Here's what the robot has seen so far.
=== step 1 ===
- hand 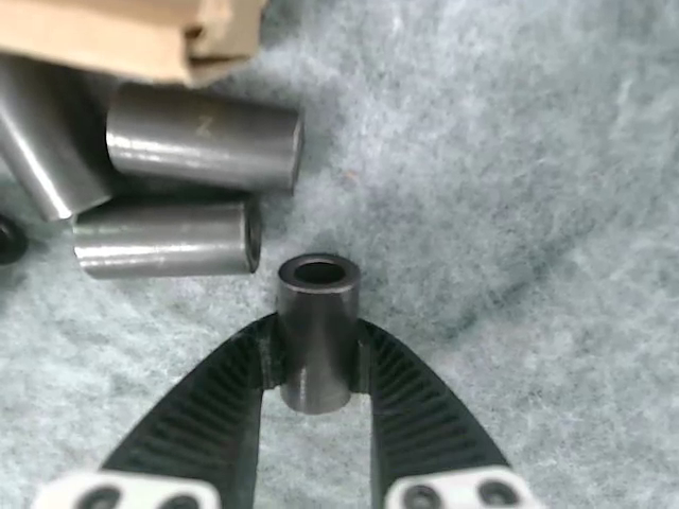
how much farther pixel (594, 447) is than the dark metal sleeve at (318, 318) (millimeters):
34
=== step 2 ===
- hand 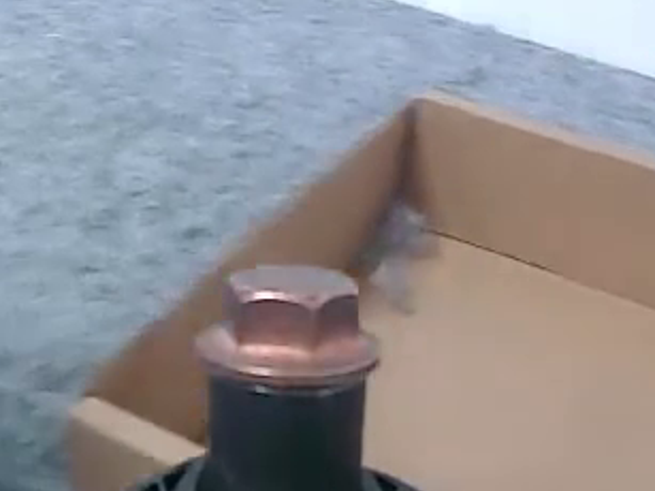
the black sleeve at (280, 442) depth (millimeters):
103
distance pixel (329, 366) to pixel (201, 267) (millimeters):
169
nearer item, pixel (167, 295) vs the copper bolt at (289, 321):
copper bolt at (289, 321)
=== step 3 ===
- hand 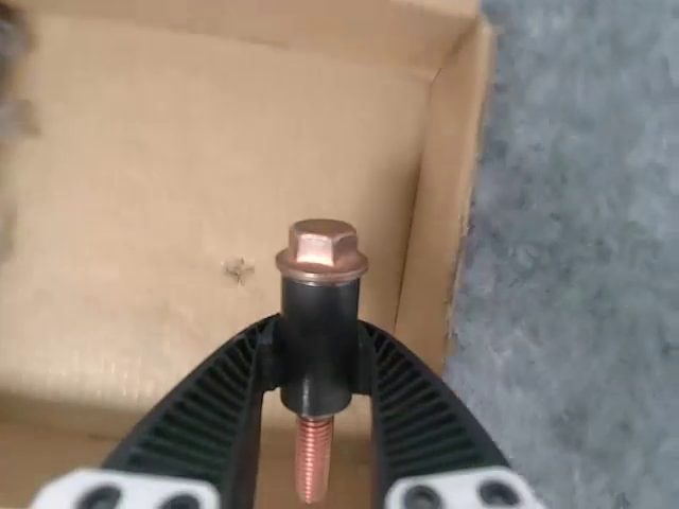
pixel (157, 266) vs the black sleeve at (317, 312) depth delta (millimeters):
64
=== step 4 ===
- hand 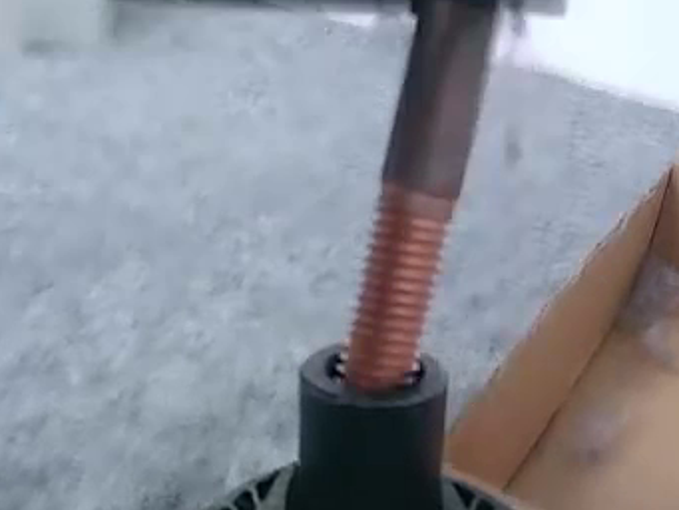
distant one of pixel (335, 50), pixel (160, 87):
pixel (335, 50)
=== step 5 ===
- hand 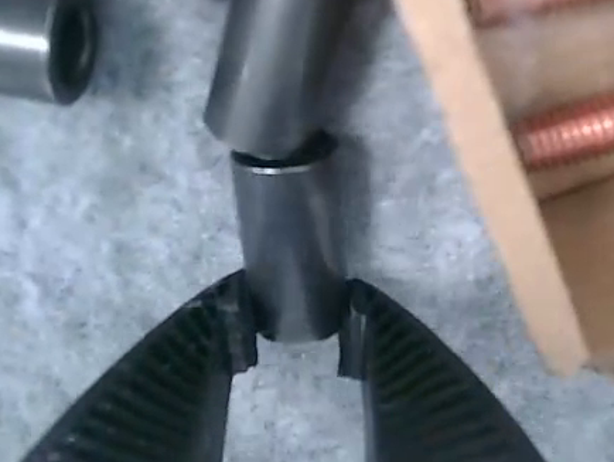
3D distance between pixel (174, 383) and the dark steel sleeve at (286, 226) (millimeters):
29
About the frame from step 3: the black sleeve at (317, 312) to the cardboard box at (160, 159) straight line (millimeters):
97
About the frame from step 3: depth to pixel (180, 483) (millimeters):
74
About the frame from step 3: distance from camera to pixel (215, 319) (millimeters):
170
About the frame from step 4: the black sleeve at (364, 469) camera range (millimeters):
105
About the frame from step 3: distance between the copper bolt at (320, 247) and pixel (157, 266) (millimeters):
90
